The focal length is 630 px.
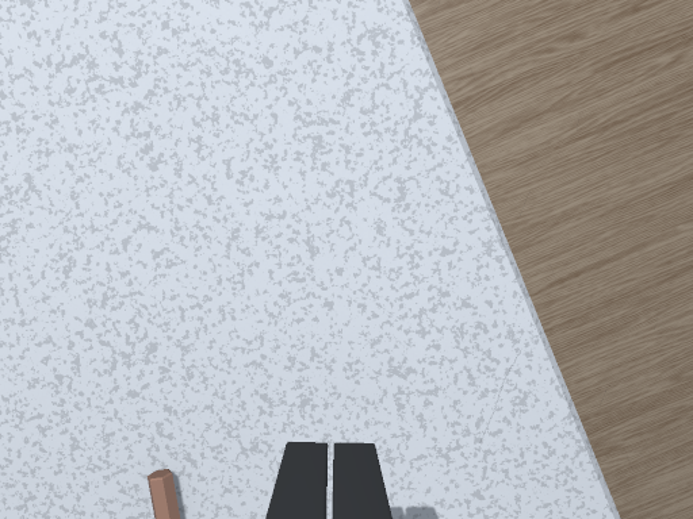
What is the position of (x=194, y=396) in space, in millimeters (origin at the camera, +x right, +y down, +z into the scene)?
(-44, 39, 182)

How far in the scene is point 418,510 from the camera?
7.25 inches

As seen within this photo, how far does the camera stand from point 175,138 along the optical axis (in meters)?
0.174

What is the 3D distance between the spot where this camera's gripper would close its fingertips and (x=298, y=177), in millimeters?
85

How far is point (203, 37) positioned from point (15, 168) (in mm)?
64

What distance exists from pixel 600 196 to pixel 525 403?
0.824 metres

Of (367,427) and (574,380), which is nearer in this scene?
(367,427)

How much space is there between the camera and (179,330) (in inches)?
7.07

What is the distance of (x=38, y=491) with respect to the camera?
0.186 meters

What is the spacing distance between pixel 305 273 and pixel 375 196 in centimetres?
2.9

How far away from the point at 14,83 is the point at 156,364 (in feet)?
0.284

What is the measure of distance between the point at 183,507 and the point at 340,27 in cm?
14.4

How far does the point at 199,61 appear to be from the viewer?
0.562ft

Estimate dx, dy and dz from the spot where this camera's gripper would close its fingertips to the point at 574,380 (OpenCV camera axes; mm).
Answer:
(349, 141, 837)

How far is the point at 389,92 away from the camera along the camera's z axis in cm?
17.1

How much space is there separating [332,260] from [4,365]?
99 mm

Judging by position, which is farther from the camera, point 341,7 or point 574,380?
point 574,380

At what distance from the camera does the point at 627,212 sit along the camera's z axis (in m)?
0.928

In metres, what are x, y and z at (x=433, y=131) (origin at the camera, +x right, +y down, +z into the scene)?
(0.024, -0.035, 0.172)

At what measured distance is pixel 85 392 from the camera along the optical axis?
0.182 meters

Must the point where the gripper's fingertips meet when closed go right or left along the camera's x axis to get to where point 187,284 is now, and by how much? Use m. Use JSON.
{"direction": "left", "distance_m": 0.042}

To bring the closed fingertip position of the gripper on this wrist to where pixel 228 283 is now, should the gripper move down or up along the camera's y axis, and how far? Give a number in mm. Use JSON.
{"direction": "up", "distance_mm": 36}

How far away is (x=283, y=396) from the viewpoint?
0.181m

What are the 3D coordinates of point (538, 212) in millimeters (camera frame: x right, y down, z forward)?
(282, -69, 931)

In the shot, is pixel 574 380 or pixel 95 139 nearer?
pixel 95 139
